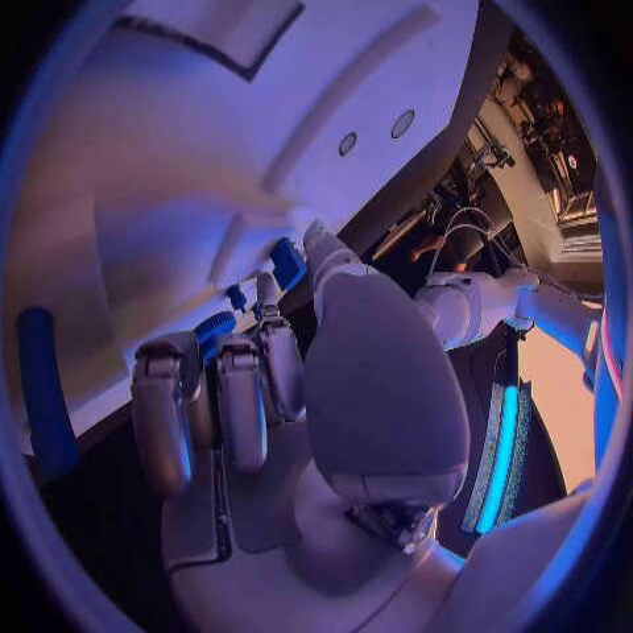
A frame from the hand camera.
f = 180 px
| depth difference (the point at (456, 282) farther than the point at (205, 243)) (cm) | 15.7 |
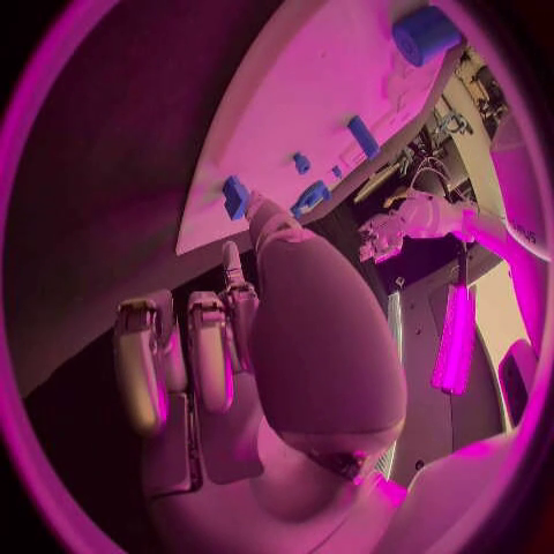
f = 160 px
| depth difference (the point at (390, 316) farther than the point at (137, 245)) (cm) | 193.3 |
